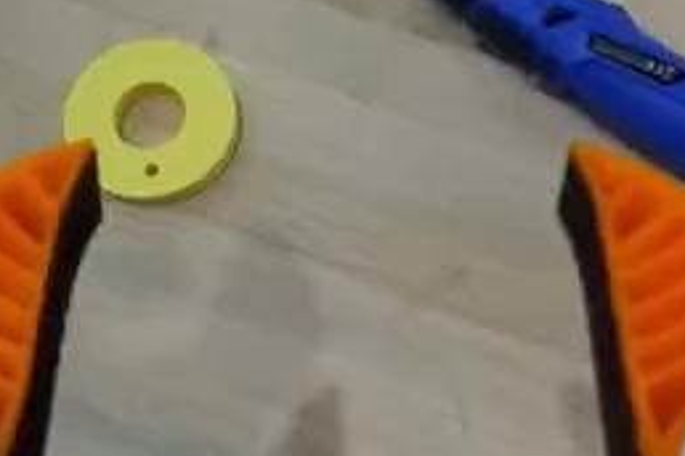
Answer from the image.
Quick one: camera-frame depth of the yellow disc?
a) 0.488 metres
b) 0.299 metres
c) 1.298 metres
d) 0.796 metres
a)
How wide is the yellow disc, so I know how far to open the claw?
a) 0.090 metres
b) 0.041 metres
a)
